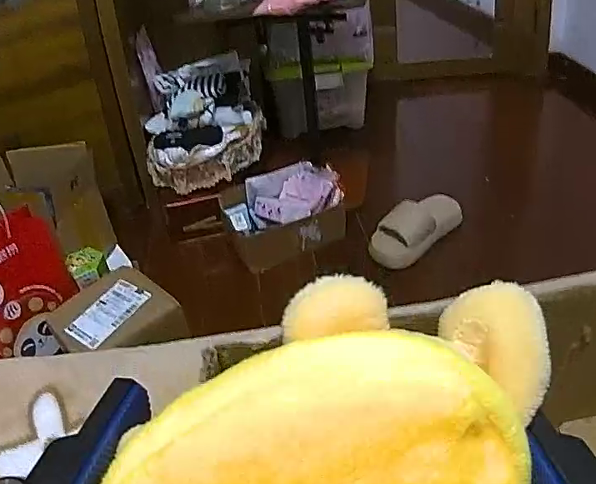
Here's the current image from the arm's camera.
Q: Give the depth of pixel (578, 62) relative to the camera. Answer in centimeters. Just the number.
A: 166.8
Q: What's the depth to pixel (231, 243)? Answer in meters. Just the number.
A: 1.103
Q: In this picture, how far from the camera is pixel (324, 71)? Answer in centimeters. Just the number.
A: 132.2
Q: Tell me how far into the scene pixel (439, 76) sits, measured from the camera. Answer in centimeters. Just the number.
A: 181.7
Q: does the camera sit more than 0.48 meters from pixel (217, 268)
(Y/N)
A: Y
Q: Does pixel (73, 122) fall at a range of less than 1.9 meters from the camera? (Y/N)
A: Y
